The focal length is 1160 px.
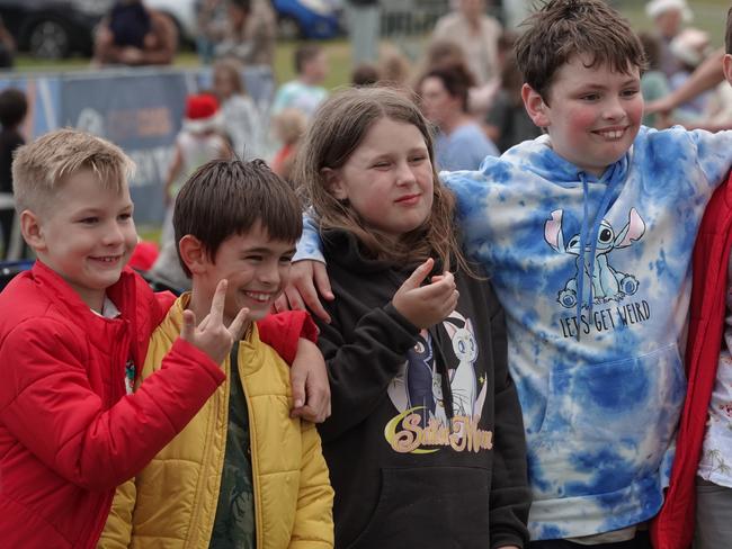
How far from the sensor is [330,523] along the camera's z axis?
286cm

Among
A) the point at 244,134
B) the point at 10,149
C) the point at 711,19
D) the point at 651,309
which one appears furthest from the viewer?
the point at 711,19

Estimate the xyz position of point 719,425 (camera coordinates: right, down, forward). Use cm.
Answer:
(96, 41, 317)

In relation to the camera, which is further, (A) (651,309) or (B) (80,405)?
(A) (651,309)

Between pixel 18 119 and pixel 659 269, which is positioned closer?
pixel 659 269

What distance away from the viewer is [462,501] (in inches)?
117

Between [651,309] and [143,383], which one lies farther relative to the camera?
[651,309]

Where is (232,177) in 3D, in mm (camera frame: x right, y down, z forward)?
(-324, -236, 2822)

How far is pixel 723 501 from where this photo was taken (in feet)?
10.4

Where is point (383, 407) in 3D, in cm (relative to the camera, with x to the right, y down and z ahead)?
(4, 34, 299)

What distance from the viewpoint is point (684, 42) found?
1334 cm

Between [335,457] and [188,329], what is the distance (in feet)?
2.20

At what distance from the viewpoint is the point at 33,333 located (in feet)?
8.13

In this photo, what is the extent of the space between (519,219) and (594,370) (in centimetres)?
46

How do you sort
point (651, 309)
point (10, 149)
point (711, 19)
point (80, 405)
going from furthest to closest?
point (711, 19) > point (10, 149) > point (651, 309) > point (80, 405)

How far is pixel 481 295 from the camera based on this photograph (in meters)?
3.20

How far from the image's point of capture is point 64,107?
12648 mm

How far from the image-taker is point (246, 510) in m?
2.73

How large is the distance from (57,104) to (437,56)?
4.55 m

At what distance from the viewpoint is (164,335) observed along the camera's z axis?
9.21 ft

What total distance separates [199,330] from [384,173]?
2.55 ft

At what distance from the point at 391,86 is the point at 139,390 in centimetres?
129

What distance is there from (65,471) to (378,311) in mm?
879
